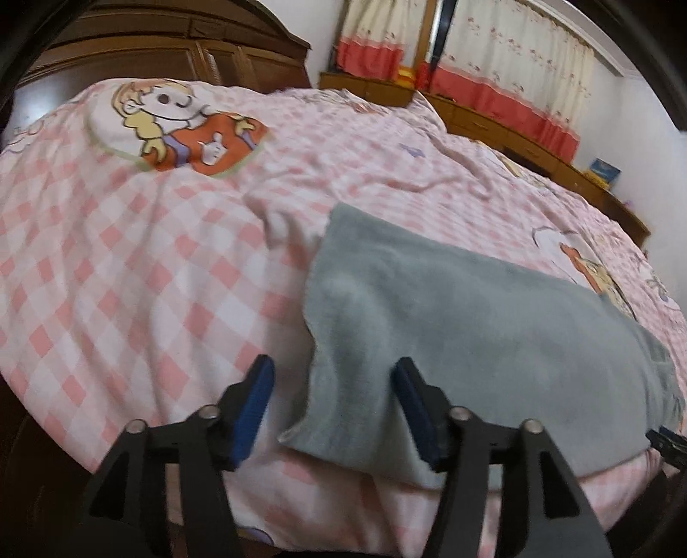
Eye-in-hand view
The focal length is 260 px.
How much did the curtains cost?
Can't tell from the photo.
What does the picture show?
A grey cloth lies on a bed with pink and white checked bedding, with black gripper fingers in front and curtains and wooden furniture behind.
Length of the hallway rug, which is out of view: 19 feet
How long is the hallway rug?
The hallway rug is 19 feet long.
What distance is there between point [233, 229] and the bed cover located at [129, 258]?
3.0 in
